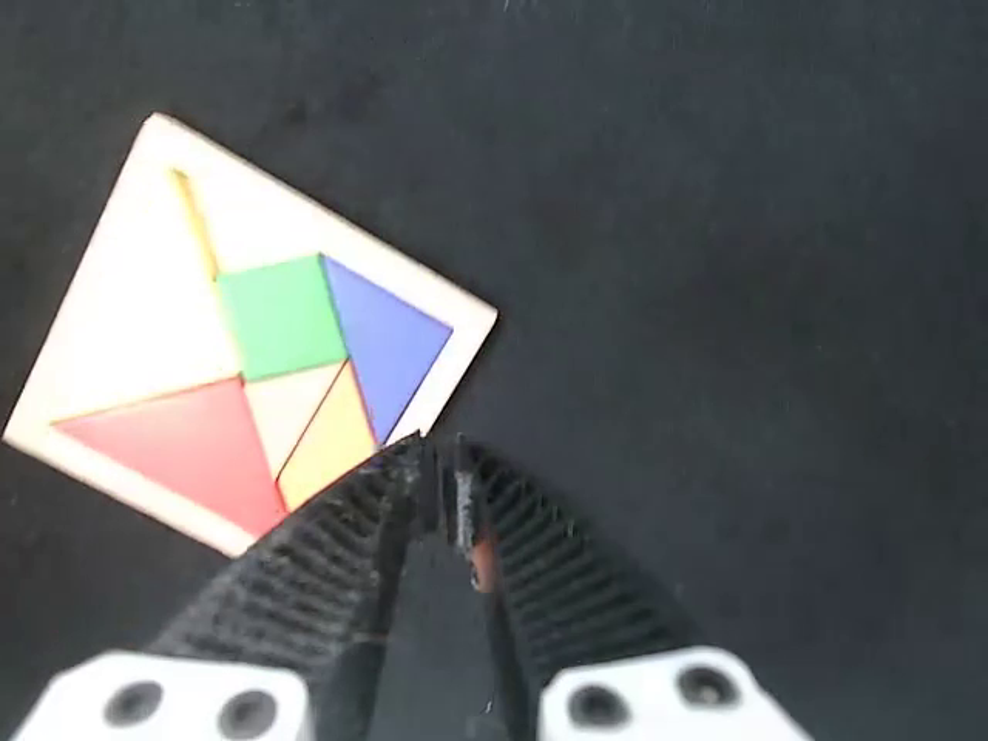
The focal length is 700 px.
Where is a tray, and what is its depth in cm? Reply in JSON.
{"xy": [388, 272], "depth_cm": 23.3}
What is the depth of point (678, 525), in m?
0.257
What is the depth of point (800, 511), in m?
0.256
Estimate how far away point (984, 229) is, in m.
0.235
